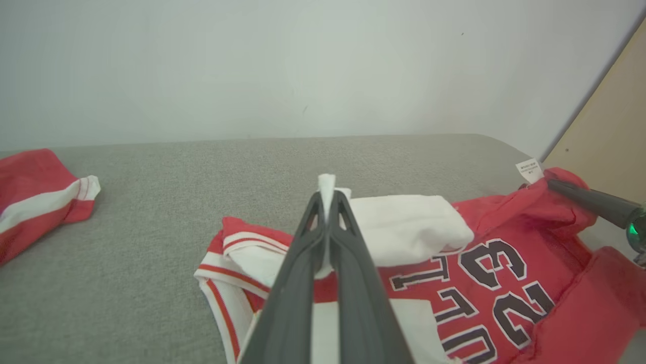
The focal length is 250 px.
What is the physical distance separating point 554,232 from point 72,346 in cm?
43.9

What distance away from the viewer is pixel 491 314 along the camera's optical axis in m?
0.192

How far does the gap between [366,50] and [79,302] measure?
570 mm

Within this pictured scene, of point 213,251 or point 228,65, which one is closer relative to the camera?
point 213,251

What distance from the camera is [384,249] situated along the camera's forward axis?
0.130m

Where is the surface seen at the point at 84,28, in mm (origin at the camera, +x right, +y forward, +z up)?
(-342, 333, 211)

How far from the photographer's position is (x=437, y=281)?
205mm

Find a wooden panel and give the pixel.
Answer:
(605, 126)

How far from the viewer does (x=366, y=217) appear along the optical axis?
0.137 meters

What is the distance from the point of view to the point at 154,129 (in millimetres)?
445

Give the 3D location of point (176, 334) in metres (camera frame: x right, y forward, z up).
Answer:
(-0.088, 0.145, -0.096)

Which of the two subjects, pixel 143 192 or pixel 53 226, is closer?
pixel 53 226

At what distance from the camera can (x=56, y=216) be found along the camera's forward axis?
181mm

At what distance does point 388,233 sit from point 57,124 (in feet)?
1.766

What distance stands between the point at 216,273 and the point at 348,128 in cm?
50.9

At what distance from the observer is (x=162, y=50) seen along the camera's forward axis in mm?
387

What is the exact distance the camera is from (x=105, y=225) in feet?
0.642

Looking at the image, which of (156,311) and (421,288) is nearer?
(156,311)
